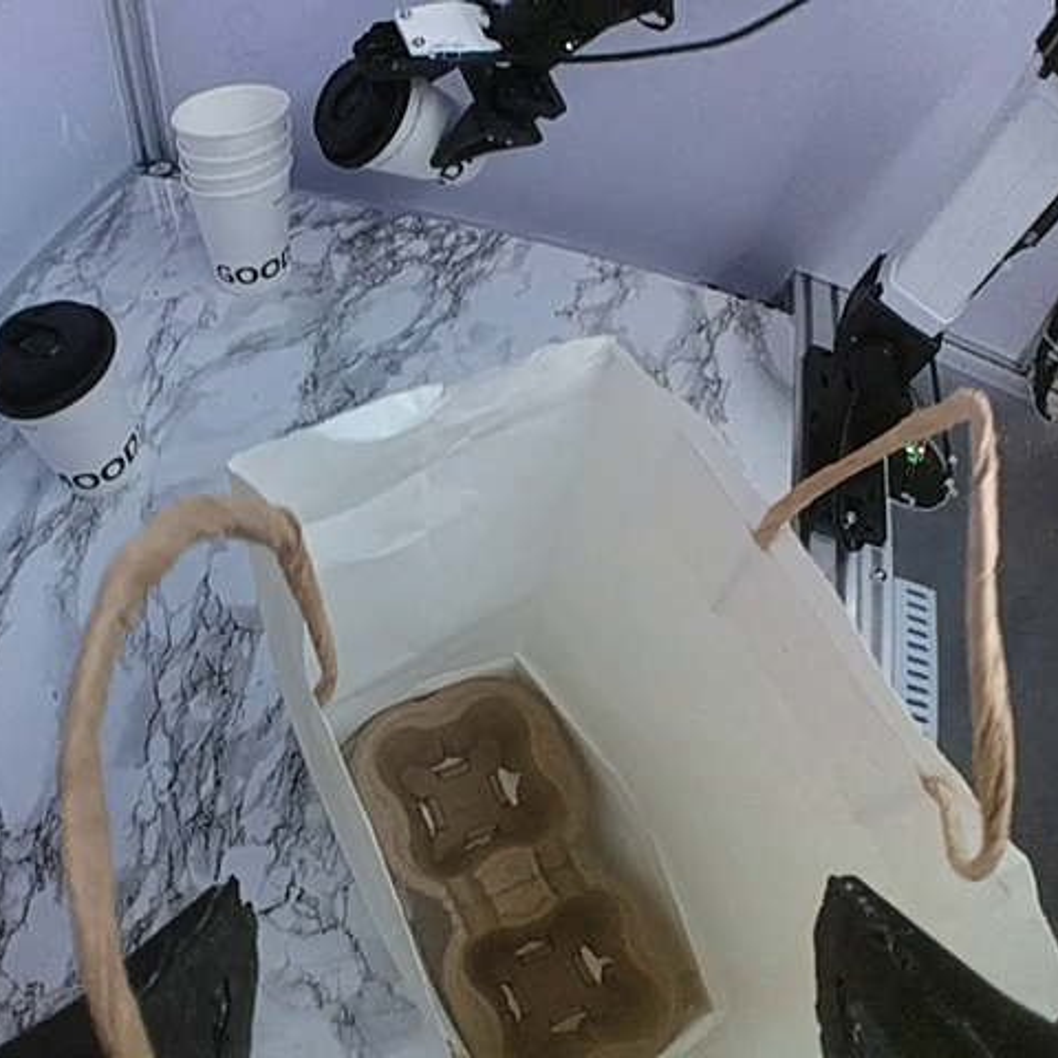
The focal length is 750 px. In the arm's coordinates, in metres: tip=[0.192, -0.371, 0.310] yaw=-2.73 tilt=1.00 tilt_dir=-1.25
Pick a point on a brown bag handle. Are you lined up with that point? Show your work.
Brown bag handle: pixel (995, 770)
Where the gripper would land if lowered vertically: (461, 954)
Offset right in the picture: about 0.052 m
Offset up in the picture: about 0.012 m
Picture right, in the arm's axes = (cos(yaw), sin(yaw)) = (cos(-2.73), sin(-2.73)) = (-0.916, -0.400)
Picture up, in the arm's axes = (-sin(yaw), cos(yaw)) = (0.400, -0.916)
Move = offset right * picture right + offset up * picture up = 0.052 * (-0.916, -0.400) + 0.012 * (0.400, -0.916) = (-0.043, -0.032) m
Target = tip + move = (0.192, -0.371) + (-0.043, -0.032) = (0.149, -0.403) m
Length of the move = sqrt((-0.043)^2 + (-0.032)^2) = 0.054 m
Lined up (within 0.02 m)? 0.054 >= 0.02, so no
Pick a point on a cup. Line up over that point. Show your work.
Cup: pixel (51, 375)
Where the gripper would land if lowered vertically: (461, 954)
Offset right in the picture: about -0.251 m
Offset up in the picture: about 0.271 m
Picture right, in the arm's axes = (cos(yaw), sin(yaw)) = (cos(-2.73), sin(-2.73)) = (-0.916, -0.400)
Picture up, in the arm's axes = (-sin(yaw), cos(yaw)) = (0.400, -0.916)
Move = offset right * picture right + offset up * picture up = -0.251 * (-0.916, -0.400) + 0.271 * (0.400, -0.916) = (0.338, -0.148) m
Target = tip + move = (0.192, -0.371) + (0.338, -0.148) = (0.530, -0.519) m
Length of the move = sqrt(0.338^2 + (-0.148)^2) = 0.369 m
Lined up already (within 0.02 m)? 0.369 >= 0.02, so no
